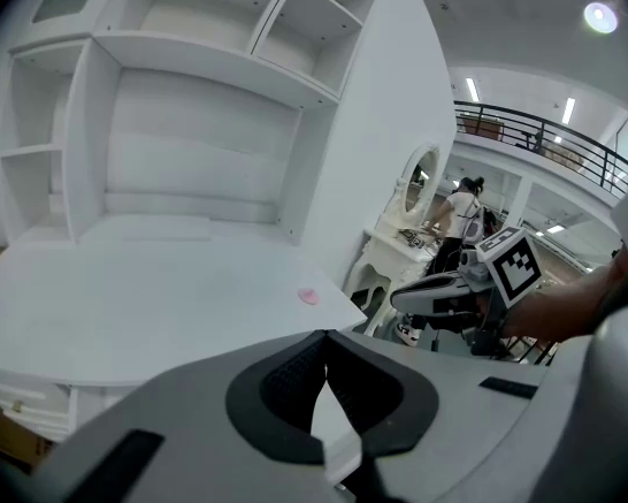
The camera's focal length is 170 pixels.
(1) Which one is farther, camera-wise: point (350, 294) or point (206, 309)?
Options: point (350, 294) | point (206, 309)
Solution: point (350, 294)
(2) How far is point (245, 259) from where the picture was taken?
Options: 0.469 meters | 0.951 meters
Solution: 0.469 meters
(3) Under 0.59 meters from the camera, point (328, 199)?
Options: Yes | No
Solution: No
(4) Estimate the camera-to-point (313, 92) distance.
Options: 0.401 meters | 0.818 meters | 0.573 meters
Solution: 0.401 meters
